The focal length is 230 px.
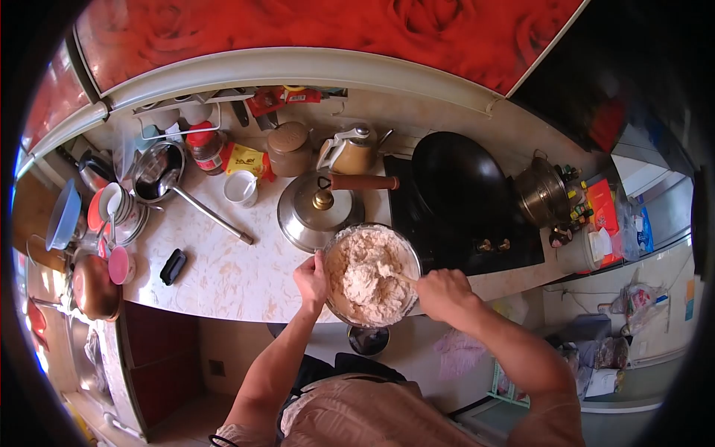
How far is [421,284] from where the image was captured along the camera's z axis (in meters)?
0.36

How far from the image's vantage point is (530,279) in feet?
2.11

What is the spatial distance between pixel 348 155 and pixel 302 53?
450mm

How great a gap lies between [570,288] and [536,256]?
0.46 m

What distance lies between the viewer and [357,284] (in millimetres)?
463

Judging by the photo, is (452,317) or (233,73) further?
(452,317)

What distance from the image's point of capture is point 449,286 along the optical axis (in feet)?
1.07

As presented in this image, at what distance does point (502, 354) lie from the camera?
0.24 metres

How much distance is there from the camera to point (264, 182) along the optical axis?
60.2cm

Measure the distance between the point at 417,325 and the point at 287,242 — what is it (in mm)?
927

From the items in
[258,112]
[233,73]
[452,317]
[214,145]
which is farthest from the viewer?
[214,145]

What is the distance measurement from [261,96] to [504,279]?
0.84m

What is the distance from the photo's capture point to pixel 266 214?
579mm

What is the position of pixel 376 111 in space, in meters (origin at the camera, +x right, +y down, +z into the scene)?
(0.041, -0.317, 0.596)

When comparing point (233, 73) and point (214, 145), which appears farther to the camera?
point (214, 145)

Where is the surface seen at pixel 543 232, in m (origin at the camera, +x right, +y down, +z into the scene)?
(0.700, 0.036, 0.681)

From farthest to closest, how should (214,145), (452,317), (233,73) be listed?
(214,145), (452,317), (233,73)

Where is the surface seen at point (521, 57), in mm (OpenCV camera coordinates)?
(134, -140, 119)

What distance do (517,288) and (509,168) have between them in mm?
457

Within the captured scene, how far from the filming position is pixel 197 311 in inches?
18.42

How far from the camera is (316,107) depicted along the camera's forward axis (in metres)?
0.59

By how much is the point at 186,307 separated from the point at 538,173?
1.14 metres
